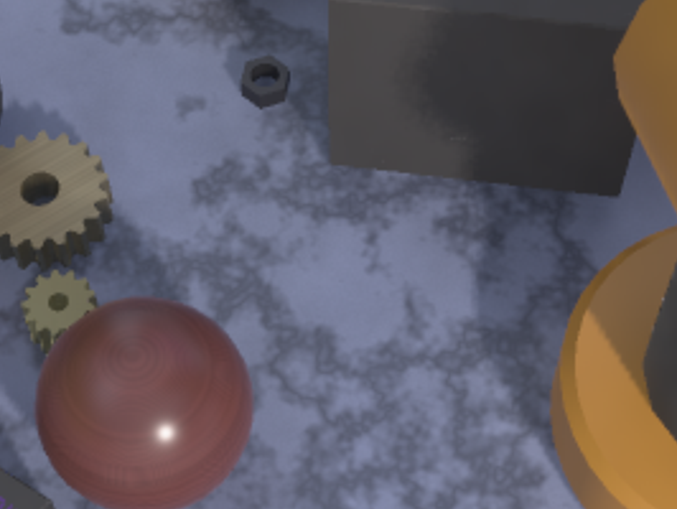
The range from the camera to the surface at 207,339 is 19.3 inches.
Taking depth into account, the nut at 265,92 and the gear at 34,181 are 3.5 inches apart.
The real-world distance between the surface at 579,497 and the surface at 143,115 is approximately 8.2 inches.
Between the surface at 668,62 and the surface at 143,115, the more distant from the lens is the surface at 143,115.
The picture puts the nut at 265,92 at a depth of 23.4 inches.
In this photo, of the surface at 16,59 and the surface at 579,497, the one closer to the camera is the surface at 579,497.
